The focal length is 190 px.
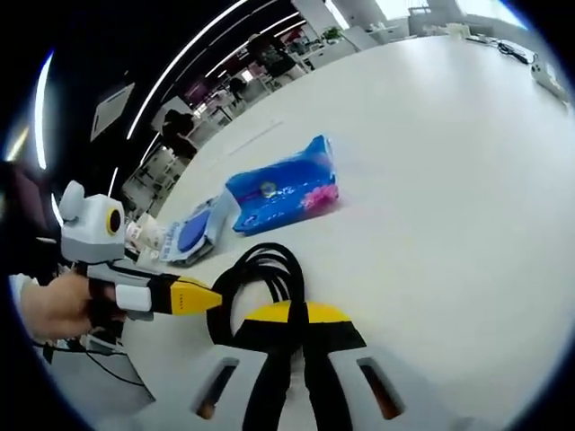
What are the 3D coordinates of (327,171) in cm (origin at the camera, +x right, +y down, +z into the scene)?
(2.9, -4.5, 17.3)

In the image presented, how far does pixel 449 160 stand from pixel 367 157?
0.273 ft

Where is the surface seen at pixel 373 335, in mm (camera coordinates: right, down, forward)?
(45, 67, 88)

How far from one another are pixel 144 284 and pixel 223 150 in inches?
21.56

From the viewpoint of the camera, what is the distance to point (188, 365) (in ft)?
0.461

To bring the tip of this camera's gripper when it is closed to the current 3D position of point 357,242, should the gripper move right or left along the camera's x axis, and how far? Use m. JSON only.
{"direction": "right", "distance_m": 0.033}

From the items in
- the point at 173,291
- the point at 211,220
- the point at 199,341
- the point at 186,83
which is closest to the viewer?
the point at 173,291

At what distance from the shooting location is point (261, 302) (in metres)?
0.145

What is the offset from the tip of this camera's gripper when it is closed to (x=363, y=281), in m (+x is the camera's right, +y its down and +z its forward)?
(0.032, -0.015, -0.016)

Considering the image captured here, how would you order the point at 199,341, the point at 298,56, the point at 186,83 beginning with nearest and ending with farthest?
the point at 199,341, the point at 298,56, the point at 186,83

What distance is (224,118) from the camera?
3104mm

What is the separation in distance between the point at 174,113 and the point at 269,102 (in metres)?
2.987

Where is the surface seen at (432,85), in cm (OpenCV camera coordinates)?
(21.6, -21.1, 18.2)

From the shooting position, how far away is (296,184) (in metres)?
0.195

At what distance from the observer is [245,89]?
2.162m

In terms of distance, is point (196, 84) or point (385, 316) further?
point (196, 84)

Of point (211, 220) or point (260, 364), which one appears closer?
point (260, 364)

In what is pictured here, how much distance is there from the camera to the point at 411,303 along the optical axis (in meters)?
0.086

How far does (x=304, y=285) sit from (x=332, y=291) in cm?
2.3

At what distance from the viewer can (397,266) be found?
0.104 meters

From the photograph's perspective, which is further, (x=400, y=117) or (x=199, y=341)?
(x=400, y=117)

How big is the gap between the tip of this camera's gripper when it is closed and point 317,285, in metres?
0.009

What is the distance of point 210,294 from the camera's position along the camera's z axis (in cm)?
14.2

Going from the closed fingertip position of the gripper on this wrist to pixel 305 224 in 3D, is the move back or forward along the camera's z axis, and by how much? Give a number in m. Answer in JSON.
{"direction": "forward", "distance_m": 0.043}

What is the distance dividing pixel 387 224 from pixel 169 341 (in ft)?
0.994

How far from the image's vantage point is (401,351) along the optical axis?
7.3 centimetres
